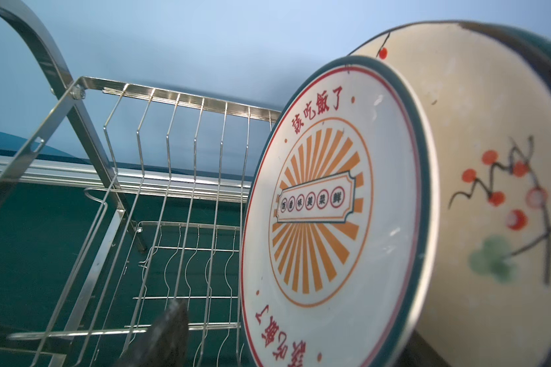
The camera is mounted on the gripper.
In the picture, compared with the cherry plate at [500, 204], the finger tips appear lower.
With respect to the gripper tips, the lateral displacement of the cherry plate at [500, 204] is 6.7 centimeters to the right.
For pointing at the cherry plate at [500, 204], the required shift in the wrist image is up.
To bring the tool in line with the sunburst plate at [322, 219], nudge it right.
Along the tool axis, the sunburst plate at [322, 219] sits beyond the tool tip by 3.9 centimeters.
